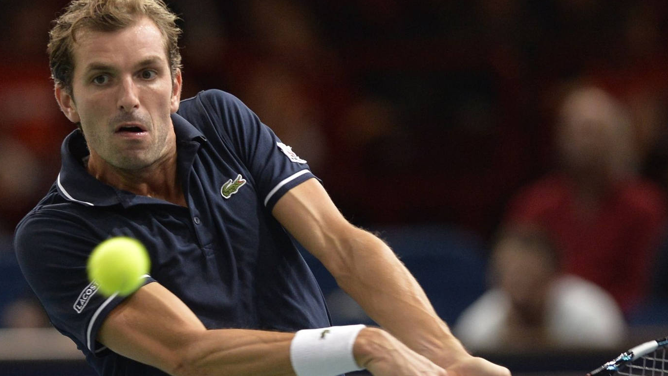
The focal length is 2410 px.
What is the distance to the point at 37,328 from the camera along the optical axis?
15.5 m

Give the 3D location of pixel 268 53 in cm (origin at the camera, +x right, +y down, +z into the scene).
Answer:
(-54, -111, 1978)

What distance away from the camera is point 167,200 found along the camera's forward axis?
24.3ft

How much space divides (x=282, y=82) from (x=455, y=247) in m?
2.87

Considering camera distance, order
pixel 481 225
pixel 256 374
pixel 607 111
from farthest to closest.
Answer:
1. pixel 481 225
2. pixel 607 111
3. pixel 256 374

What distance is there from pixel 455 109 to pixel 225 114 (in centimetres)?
1196

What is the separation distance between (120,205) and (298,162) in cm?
82

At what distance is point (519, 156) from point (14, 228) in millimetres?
4197

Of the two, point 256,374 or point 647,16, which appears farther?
point 647,16

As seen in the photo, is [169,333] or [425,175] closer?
[169,333]

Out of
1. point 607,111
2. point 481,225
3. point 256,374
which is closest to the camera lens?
point 256,374

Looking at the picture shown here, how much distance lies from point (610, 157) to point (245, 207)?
7955 mm

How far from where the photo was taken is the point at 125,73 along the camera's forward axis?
7068mm

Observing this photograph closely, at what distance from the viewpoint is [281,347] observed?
6.39 metres

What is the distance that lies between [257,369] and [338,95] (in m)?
13.6

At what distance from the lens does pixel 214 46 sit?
1973 cm

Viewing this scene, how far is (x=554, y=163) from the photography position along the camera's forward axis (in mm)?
19495

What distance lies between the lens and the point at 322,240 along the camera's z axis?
24.3 feet

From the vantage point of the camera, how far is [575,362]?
40.6 ft

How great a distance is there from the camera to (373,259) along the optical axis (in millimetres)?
7270

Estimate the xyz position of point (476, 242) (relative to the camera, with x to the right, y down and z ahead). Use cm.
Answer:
(112, 43, 1887)

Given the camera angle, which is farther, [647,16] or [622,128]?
[647,16]

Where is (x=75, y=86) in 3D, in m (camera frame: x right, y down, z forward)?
(-0.77, -0.30, 7.25)
